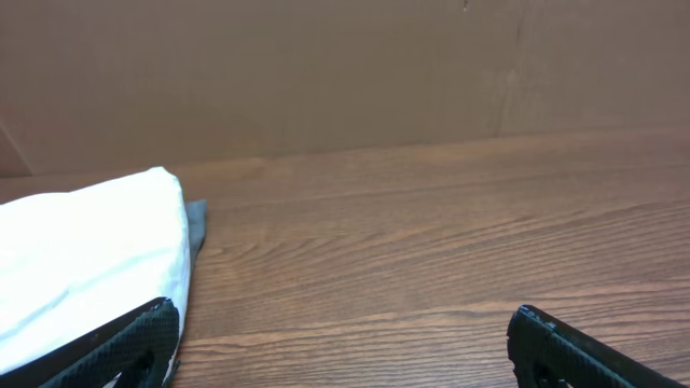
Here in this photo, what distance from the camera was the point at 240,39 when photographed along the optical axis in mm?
506

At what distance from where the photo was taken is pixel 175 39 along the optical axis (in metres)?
0.495

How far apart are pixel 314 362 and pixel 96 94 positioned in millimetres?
515

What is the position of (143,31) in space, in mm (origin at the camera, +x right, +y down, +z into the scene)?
(-282, -228, 484)

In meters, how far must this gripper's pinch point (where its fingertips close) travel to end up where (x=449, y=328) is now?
0.228

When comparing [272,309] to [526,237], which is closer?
[272,309]

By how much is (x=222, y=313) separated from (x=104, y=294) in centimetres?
9.4

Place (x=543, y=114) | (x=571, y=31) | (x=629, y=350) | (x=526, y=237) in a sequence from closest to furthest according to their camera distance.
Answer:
(x=629, y=350) < (x=526, y=237) < (x=571, y=31) < (x=543, y=114)

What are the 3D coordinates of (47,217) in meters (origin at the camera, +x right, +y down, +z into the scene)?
(-0.290, 0.022, 0.337)

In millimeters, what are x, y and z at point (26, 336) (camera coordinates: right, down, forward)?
(-210, 93, 228)

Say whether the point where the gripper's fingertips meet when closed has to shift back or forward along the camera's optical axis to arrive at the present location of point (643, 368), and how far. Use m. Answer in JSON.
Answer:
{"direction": "back", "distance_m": 0.033}

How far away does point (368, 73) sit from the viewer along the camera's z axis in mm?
558

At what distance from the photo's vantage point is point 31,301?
0.819 feet

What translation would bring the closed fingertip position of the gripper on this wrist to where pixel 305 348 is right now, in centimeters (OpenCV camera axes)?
(-3.2, 8.9, 18.4)

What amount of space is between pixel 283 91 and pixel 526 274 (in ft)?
1.396

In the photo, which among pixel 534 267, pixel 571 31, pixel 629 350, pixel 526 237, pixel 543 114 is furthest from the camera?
pixel 543 114

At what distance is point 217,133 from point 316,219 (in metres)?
0.261

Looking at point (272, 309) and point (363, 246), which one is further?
point (363, 246)

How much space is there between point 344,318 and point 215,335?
0.361 ft

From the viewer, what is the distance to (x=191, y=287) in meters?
0.343

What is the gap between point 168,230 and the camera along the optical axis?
1.095ft

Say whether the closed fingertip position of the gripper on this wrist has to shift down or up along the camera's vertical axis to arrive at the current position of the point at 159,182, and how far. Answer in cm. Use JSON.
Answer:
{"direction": "up", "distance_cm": 4.7}

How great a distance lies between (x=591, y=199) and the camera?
45.4 cm

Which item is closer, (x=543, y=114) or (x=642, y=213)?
(x=642, y=213)

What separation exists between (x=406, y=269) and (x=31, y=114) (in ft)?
1.967

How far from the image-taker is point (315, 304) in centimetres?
31.9

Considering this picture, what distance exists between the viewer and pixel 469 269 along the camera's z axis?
1.146ft
